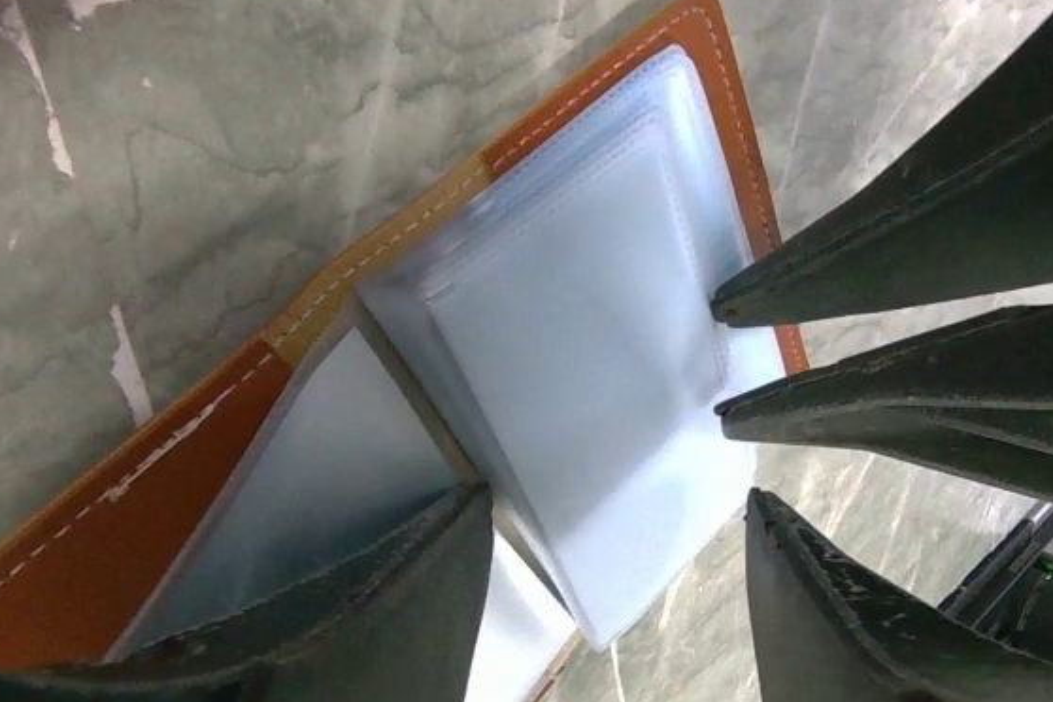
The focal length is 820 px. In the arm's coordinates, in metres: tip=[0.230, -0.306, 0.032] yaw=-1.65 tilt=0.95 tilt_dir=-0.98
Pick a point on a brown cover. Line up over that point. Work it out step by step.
Brown cover: pixel (46, 599)
Going straight down, the gripper lands at: (581, 488)
Error right in the picture ≈ -0.082 m
Error up in the picture ≈ 0.009 m (measured in the arm's xy plane; from this camera angle, the point appears below the landing spot)
Picture right, in the arm's axes = (cos(yaw), sin(yaw)) = (cos(-1.65), sin(-1.65)) = (-0.079, -0.997)
Picture up, in the arm's axes = (-sin(yaw), cos(yaw)) = (0.997, -0.079)
Move = error right * picture right + error up * picture up = -0.082 * (-0.079, -0.997) + 0.009 * (0.997, -0.079) = (0.015, 0.081) m
Target = tip + move = (0.230, -0.306) + (0.015, 0.081) = (0.245, -0.225) m
Length of the move = sqrt(0.015^2 + 0.081^2) = 0.082 m
Lined up before moving (within 0.02 m)? 0.082 >= 0.02, so no
